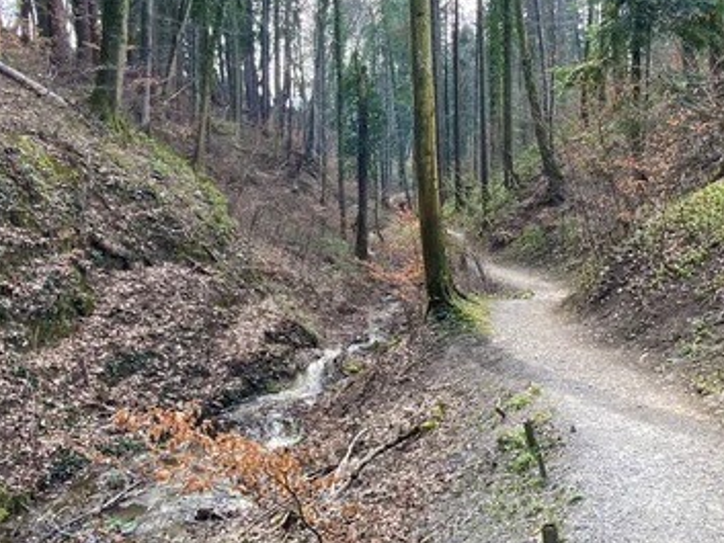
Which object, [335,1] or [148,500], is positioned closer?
[148,500]

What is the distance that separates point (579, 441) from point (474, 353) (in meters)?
3.51

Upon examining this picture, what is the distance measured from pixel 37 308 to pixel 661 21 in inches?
477

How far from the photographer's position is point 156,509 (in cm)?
784

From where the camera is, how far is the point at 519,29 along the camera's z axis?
19715mm

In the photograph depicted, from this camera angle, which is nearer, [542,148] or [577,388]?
[577,388]

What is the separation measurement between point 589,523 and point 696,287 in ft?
15.4

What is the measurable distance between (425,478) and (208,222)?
1021 cm

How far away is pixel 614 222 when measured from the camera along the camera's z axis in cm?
1168

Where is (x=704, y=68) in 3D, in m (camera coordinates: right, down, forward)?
(5.89, -3.48, 10.58)

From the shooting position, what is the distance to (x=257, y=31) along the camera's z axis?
102 feet

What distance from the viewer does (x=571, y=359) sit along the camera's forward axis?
8.37 m

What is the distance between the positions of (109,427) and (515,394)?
5.25m

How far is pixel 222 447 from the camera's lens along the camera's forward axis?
163 inches

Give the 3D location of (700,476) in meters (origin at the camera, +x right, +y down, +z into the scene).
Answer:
(2.48, 1.49, 4.80)

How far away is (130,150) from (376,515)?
11.6m

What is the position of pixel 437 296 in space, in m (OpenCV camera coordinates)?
(1.27, 0.38, 10.79)

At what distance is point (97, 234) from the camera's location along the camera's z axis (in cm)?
1174

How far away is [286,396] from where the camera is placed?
11.2 meters

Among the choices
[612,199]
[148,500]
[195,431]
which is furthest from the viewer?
[612,199]

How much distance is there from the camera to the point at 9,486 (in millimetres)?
7547

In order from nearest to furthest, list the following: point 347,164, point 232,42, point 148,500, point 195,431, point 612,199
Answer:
point 195,431
point 148,500
point 612,199
point 232,42
point 347,164

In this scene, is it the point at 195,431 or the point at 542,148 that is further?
the point at 542,148
